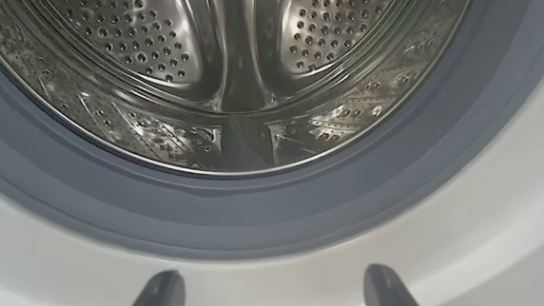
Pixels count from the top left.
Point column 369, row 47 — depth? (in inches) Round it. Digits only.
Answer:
24
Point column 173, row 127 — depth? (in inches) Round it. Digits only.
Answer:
23
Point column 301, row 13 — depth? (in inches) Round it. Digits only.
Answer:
23
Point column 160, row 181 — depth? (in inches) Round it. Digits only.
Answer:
13
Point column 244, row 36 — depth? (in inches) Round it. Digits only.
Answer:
23
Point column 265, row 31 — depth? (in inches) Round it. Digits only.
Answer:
23
